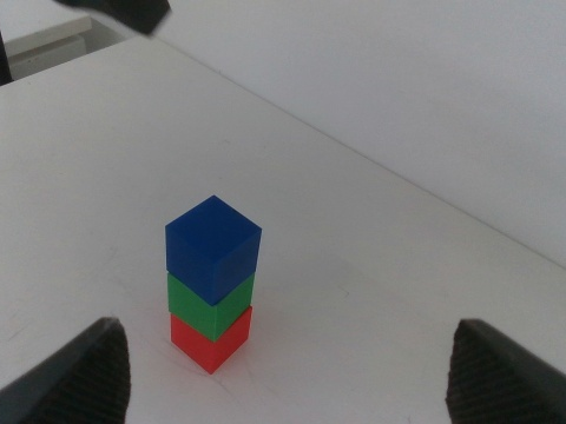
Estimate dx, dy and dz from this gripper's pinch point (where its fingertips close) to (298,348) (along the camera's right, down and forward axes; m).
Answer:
(0.012, 0.097, 0.386)

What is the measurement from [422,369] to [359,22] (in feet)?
1.311

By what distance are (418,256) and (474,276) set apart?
6.4 cm

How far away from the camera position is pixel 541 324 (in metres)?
0.567

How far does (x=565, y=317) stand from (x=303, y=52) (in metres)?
0.444

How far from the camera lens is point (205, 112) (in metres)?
0.735

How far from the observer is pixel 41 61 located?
877 mm

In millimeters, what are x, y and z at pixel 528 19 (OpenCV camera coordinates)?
(236, -186, 525)

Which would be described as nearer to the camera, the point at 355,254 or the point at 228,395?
the point at 228,395

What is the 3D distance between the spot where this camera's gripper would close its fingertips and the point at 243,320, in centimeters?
35.9

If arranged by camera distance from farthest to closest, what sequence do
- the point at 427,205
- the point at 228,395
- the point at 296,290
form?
the point at 427,205
the point at 296,290
the point at 228,395

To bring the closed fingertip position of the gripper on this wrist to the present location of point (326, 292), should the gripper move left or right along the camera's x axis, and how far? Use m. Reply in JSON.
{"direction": "right", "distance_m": 0.042}

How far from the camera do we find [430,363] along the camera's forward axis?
514 millimetres

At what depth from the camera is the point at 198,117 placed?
2.371 ft

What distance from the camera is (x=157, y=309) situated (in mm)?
513

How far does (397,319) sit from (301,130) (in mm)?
311

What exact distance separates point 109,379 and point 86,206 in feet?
1.708

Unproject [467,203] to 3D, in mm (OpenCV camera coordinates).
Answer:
(228, -11, 670)

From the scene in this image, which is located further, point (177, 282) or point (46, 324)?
point (46, 324)

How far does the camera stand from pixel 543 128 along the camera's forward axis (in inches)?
22.42

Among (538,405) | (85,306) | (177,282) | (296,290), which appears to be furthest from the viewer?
(296,290)

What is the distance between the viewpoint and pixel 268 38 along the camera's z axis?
2.430 ft

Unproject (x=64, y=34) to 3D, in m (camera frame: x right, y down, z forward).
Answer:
(-0.365, -0.296, 0.881)

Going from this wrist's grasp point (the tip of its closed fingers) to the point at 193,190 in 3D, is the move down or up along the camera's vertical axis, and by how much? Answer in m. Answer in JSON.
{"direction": "up", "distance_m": 0.057}

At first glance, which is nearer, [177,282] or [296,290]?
[177,282]

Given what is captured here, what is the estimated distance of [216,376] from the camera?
476mm

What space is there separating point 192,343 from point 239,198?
0.675ft
